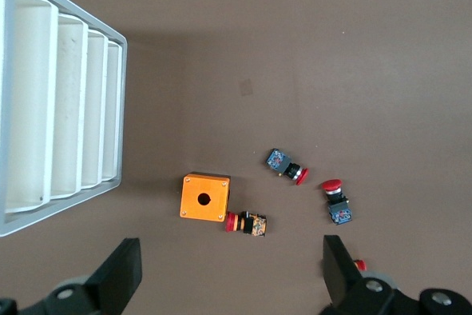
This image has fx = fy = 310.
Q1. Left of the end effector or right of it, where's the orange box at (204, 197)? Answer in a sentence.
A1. To reach the orange box at (204, 197), the hand has to go left.

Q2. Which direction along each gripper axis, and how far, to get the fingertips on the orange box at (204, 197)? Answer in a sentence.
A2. In the end effector's own frame, reaching the orange box at (204, 197) takes a move of 7.6 centimetres left, 9.6 centimetres down and 37.4 centimetres forward.

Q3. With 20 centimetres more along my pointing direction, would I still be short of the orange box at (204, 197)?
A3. Yes

